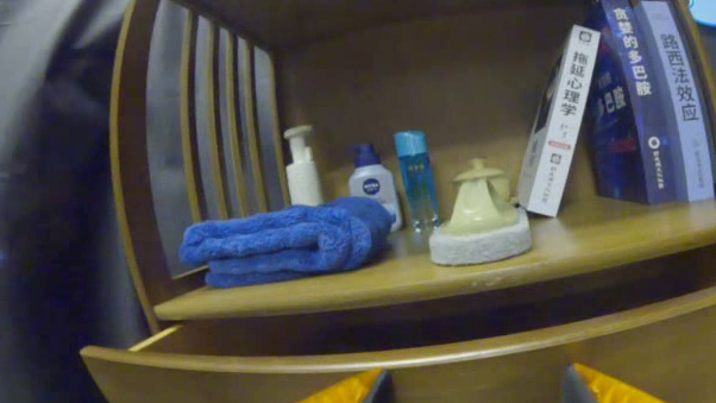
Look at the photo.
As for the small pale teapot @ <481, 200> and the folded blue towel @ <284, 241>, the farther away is the folded blue towel.
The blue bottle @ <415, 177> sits 19.3in from the camera.
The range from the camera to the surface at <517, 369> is 5.2in.
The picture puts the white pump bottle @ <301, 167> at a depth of 21.0in.
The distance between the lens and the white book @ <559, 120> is 14.0in.
